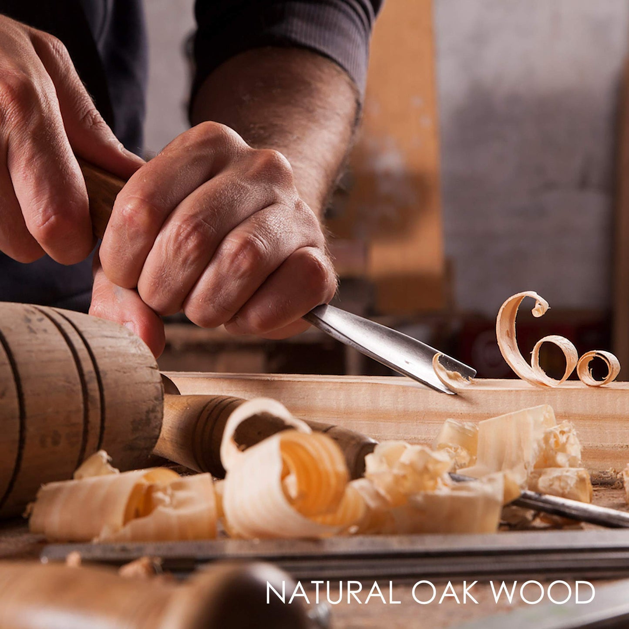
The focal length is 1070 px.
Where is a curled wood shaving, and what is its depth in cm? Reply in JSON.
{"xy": [127, 507], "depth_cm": 34.5}
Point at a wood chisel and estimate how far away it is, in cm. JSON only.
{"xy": [321, 316], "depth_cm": 48.4}
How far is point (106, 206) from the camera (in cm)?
47.2
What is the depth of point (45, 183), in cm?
45.7
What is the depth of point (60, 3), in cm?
64.0
